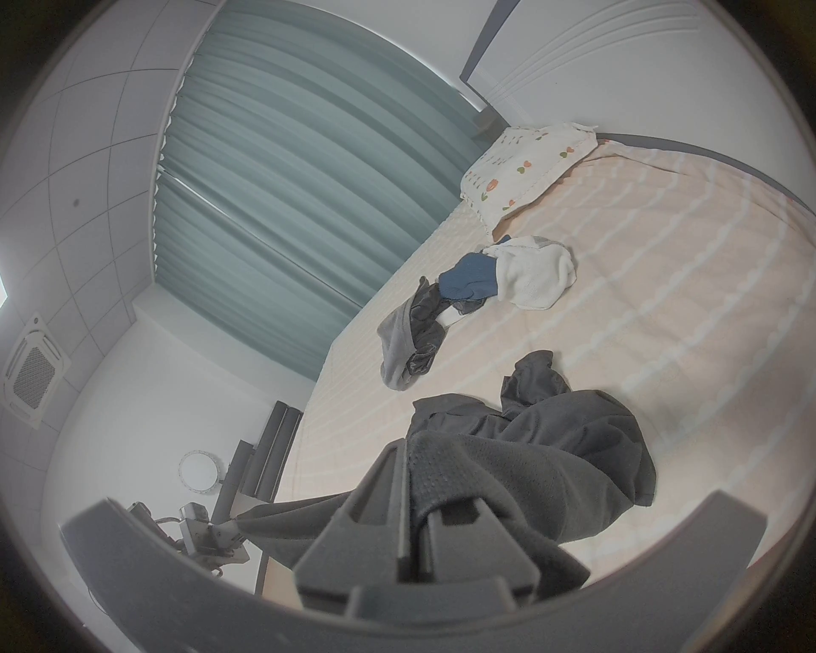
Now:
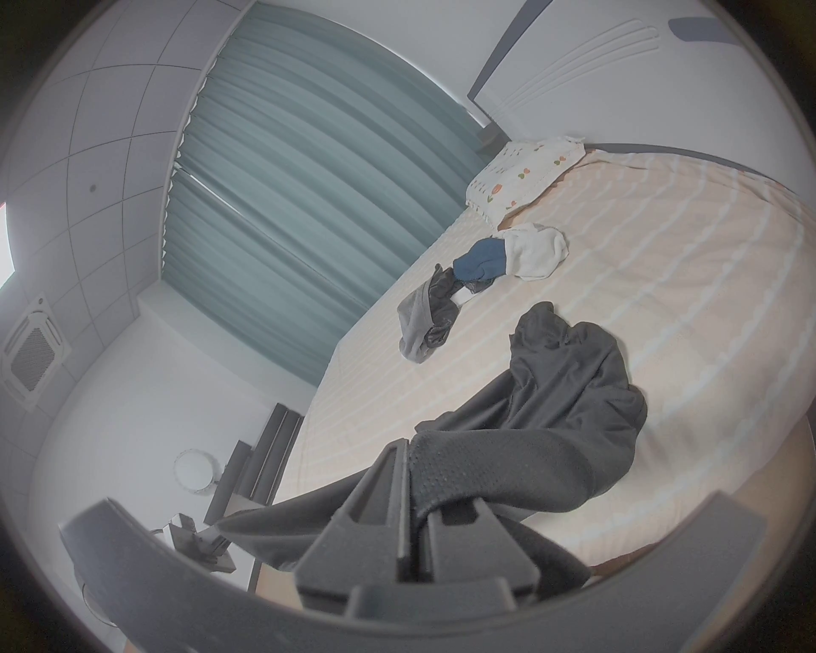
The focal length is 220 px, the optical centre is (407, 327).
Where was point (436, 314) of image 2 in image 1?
[419, 339]
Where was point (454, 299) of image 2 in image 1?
[440, 319]
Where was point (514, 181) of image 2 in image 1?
[513, 176]
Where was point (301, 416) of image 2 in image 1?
[300, 415]
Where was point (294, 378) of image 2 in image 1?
[293, 375]
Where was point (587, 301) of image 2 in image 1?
[594, 353]
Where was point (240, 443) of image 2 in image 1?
[242, 442]
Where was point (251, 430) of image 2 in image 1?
[252, 429]
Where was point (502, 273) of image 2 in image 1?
[495, 295]
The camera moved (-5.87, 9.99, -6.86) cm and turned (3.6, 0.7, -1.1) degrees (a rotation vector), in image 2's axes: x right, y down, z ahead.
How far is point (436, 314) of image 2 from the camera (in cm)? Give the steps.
In image 1: (419, 339)
Lens distortion: small
With the camera's turn undone = (419, 339) rotated by (-3.6, -0.7, 1.1) degrees = (416, 353)
Parallax in y = 353 - 314 = 39 px
Pixels from centre = 353 - 327 = 26 px
Depth = (focal length · move down - pixels from centre · move ahead) / parallax = (220 · 9.99 - 26 · (-6.86)) / 39 = (2197.8 - (-178.36)) / 39 = 2376.16 / 39 = 60.9 cm
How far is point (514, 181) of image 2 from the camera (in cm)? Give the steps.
In image 1: (513, 176)
Lens distortion: too large to triangulate
Depth by eye ≈ 61.4 cm
